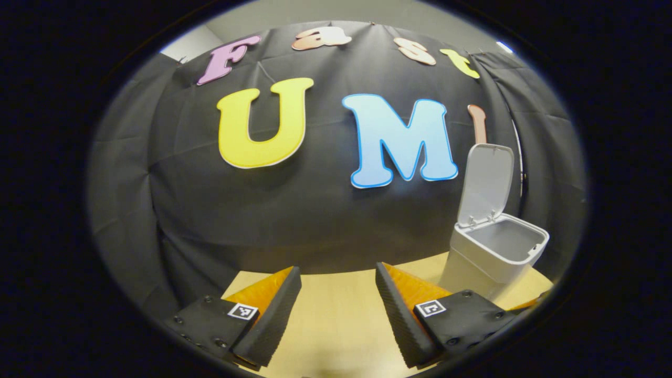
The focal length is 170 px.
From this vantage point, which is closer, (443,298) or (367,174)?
(443,298)

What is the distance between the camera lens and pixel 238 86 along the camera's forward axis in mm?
397

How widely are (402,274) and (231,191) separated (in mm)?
537

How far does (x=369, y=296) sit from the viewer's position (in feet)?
1.424

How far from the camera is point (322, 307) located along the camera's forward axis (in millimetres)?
397

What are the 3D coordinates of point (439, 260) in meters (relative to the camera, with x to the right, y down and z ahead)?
(0.430, 0.315, 0.548)

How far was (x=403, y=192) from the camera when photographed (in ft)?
1.656

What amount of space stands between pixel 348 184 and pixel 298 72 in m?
0.462

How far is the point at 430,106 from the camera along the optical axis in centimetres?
45.2

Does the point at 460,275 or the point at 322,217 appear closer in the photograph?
the point at 460,275

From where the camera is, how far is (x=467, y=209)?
0.919 ft

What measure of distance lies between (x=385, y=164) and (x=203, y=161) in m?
0.613

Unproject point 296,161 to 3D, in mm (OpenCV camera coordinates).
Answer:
(-115, -105, 470)

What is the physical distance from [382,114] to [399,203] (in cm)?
32.5

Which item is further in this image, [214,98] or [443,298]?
[214,98]

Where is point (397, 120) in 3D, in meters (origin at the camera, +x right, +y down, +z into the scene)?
(0.192, -0.261, 0.457)

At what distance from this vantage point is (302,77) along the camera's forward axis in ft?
1.355

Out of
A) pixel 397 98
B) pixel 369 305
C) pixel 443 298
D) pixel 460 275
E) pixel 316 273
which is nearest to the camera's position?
pixel 443 298

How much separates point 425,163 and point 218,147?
68.9 centimetres

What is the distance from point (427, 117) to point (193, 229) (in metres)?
1.004

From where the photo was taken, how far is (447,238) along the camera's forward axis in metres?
0.562

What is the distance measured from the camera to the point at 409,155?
480 millimetres

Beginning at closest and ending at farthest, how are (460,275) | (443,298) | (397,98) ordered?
(443,298) → (460,275) → (397,98)
